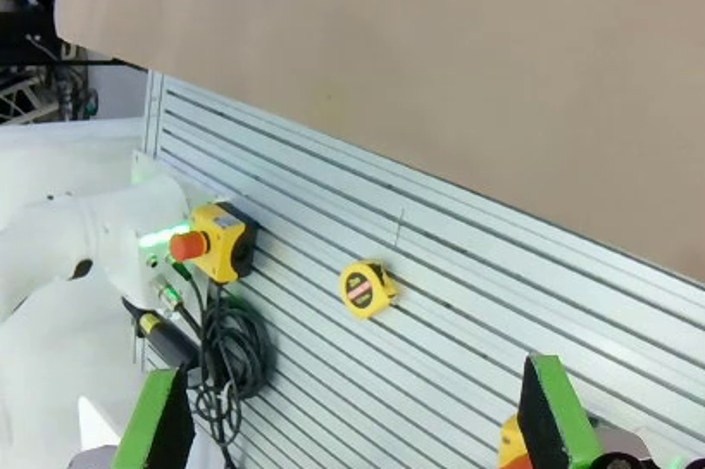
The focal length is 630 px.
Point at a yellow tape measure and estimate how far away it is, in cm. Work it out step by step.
Position in the image: (362, 285)
Endpoints: (350, 264), (382, 311)
Span in the image = √((382 − 350)² + (311 − 264)²) = 57 px
Actual span ≈ 6.0 cm
Distance from the camera = focal length × actual span ÷ span in the image = 630 × 6.0 ÷ 57 = 66.3 cm
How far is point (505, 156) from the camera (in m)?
0.39
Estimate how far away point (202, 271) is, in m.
0.84
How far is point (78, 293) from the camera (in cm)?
185.3
